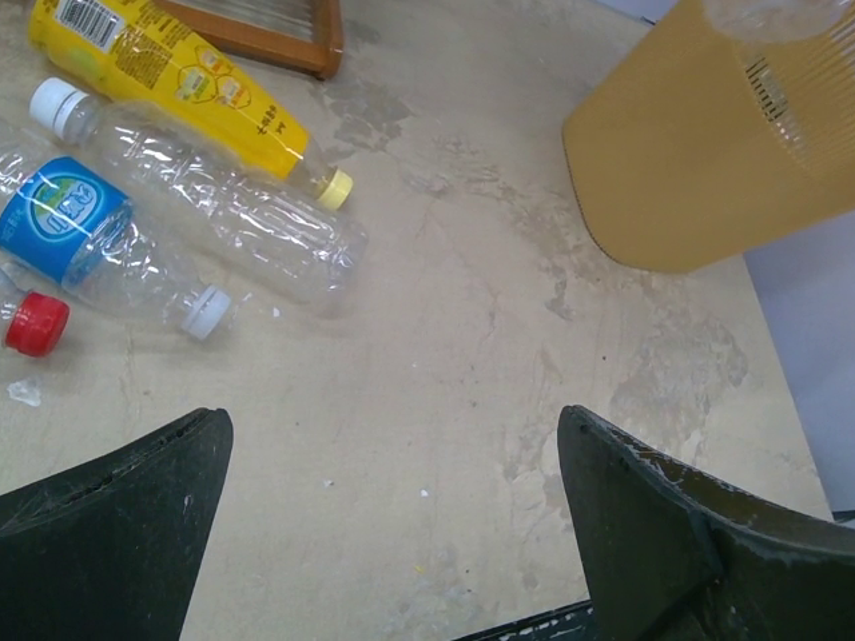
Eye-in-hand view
The red cap at (x=36, y=326) has a depth from the camera of 286 millimetres.
From the viewpoint of this photo, the bottle at (x=18, y=190) is 290 millimetres away.
The bin at (x=736, y=139) has a depth from the camera of 457 millimetres.
The estimated distance from the red cap at (x=36, y=326) to the bin at (x=736, y=139) is 500 millimetres.
The span of the red cap at (x=36, y=326) along its longest direction is 30 millimetres.
